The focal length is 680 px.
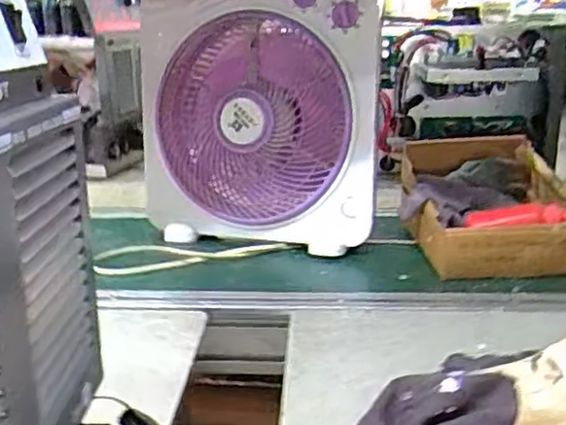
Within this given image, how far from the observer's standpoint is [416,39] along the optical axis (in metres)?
1.234

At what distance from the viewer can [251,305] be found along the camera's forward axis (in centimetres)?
72.0

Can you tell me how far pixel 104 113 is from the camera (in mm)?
1280

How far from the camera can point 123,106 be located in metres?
1.286

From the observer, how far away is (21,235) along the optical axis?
307 mm

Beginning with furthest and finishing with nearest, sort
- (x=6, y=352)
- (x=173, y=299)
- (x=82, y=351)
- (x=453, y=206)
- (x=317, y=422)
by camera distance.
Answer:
1. (x=453, y=206)
2. (x=173, y=299)
3. (x=317, y=422)
4. (x=82, y=351)
5. (x=6, y=352)

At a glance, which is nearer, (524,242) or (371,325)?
(371,325)

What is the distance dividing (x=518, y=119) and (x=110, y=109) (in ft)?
2.496

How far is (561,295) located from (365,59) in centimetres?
34.1

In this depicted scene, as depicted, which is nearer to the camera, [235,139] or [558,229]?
[558,229]

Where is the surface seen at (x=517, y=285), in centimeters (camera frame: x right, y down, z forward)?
(25.7, 8.0, 75.3)

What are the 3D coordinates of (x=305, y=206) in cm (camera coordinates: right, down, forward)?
(2.9, -0.7, 85.5)

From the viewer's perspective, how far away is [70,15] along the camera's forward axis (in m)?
1.226

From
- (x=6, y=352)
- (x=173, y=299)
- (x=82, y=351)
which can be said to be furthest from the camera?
(x=173, y=299)

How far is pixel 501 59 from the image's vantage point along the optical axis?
114.2cm

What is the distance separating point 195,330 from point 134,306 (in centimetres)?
9.9

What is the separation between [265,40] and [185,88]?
0.128 m

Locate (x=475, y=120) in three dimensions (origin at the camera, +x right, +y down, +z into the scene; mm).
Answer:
(355, -171, 1275)

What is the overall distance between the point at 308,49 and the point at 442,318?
0.374 m

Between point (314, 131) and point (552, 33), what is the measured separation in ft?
1.745

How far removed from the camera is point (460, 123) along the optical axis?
128.4 centimetres

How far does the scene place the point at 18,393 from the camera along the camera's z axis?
0.973 feet

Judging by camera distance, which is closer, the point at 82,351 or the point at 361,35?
the point at 82,351
